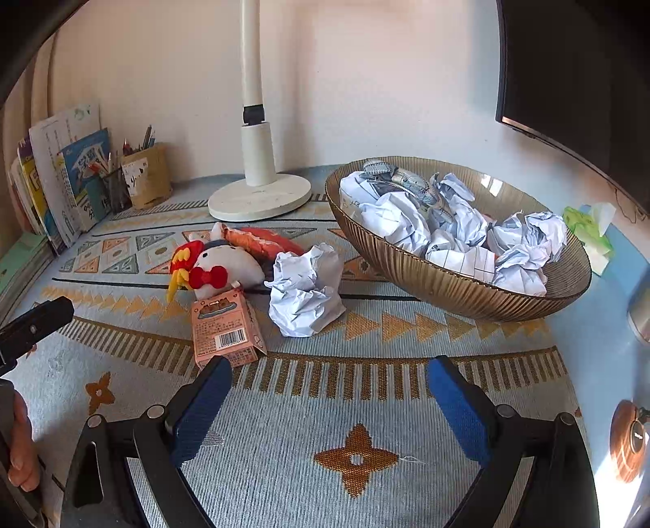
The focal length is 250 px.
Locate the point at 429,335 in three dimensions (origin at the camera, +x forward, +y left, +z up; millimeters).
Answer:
(173, -75, -36)

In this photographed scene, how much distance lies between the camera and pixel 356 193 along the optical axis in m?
0.197

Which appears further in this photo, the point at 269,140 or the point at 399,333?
the point at 269,140

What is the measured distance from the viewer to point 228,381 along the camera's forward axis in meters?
0.099

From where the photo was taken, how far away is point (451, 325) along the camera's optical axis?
18.0 cm

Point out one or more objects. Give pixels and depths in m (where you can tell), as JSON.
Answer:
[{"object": "barcode", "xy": [231, 338], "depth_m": 0.149}, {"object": "ribbed amber glass bowl", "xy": [459, 280]}, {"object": "crumpled white paper ball", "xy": [305, 293], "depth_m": 0.151}]

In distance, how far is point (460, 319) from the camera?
0.184 m

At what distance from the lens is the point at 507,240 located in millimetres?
195

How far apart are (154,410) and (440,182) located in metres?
0.299

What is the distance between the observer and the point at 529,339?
6.34 inches

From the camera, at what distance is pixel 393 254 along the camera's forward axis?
0.436 ft

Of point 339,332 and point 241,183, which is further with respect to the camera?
point 241,183

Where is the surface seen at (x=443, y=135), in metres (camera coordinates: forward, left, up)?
(0.342, -0.200, 0.266)

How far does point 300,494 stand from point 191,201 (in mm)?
446

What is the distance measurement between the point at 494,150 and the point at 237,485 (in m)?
0.564

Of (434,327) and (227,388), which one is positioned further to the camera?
(434,327)

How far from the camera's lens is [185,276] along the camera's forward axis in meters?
0.181

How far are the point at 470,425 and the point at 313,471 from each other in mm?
87
